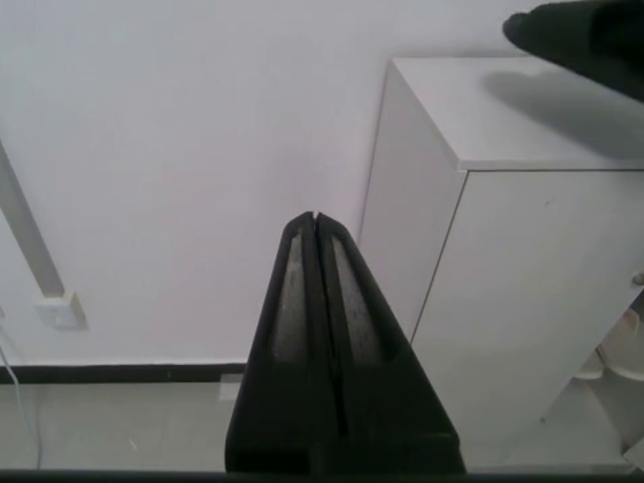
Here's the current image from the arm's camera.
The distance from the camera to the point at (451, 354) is 557 millimetres.
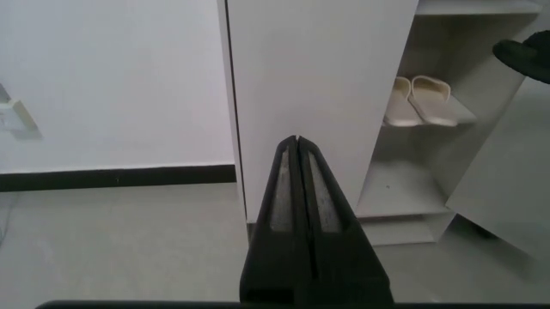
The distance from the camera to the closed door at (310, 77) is 413 millimetres.
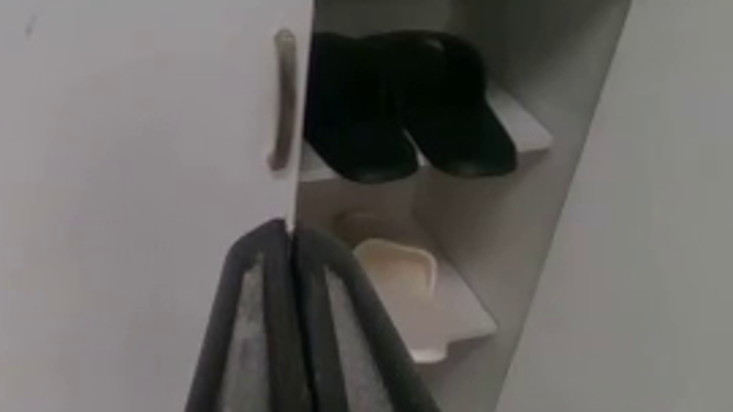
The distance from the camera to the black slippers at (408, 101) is 761 millimetres.
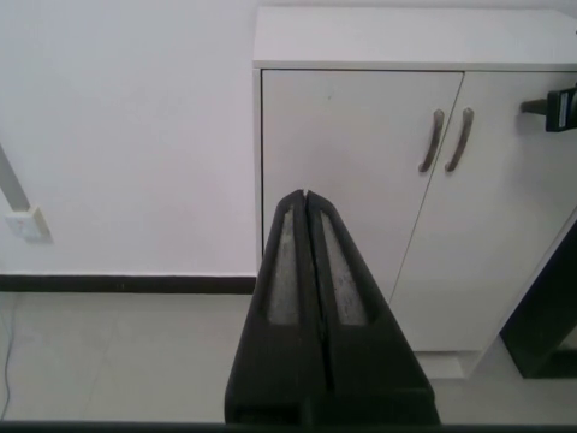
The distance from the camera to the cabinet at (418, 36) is 556 millimetres.
